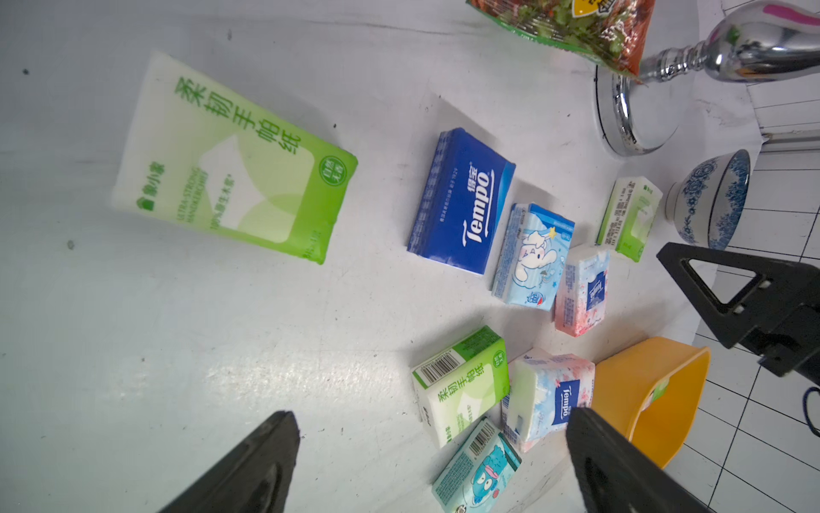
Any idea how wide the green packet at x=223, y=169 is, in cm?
4.9 centimeters
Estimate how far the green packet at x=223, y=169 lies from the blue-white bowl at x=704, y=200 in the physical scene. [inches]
17.7 inches
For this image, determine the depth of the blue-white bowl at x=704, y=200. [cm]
32.5 centimeters
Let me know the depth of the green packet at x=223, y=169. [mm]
109 millimeters
